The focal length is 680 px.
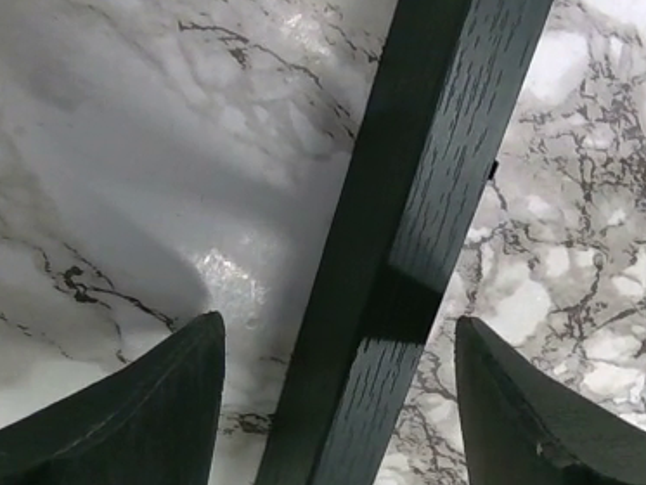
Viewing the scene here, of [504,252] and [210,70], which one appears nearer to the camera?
[210,70]

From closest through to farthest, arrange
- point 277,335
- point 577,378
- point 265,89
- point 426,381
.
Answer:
point 265,89
point 277,335
point 426,381
point 577,378

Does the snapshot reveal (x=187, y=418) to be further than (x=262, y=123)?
No

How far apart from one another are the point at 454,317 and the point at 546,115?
0.059 m

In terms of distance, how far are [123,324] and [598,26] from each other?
131mm

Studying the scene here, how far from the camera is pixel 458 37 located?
0.398 ft

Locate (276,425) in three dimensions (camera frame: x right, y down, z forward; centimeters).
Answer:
(-1.2, 4.7, 17.6)

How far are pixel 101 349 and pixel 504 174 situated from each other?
10.4 centimetres

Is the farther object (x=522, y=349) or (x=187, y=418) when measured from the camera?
(x=522, y=349)

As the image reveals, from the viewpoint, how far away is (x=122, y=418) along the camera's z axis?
0.091 metres

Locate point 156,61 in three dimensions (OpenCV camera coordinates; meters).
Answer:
(-0.031, -0.034, 0.129)

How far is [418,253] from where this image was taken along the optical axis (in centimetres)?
13.9

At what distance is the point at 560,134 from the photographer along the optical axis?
171 mm

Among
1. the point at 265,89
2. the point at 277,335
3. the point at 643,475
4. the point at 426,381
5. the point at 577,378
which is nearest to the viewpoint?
the point at 643,475

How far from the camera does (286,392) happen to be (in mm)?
171

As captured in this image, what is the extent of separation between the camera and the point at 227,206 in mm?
147

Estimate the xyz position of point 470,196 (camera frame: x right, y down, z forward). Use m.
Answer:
(0.030, -0.009, 0.137)

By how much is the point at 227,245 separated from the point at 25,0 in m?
0.061

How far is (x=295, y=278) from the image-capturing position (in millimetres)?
161

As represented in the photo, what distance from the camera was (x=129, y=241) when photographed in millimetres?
142

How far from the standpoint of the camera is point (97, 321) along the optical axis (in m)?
0.148

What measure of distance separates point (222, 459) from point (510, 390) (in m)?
0.103

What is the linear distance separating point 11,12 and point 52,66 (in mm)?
11
